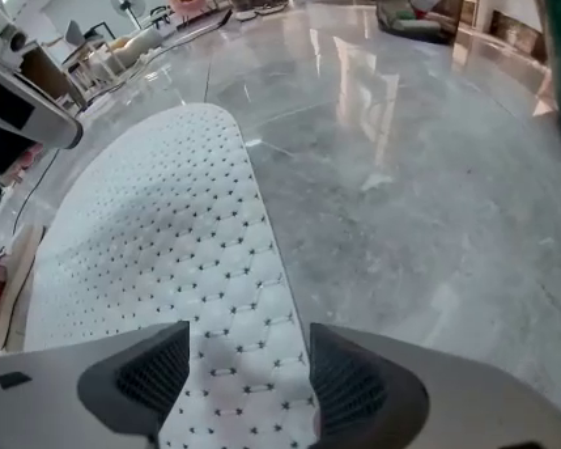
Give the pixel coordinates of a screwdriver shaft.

Screwdriver shaft not visible.

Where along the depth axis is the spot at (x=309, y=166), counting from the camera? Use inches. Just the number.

6.2

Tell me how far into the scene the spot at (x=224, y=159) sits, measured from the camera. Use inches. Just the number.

7.2

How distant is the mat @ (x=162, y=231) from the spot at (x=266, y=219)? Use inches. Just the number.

3.6

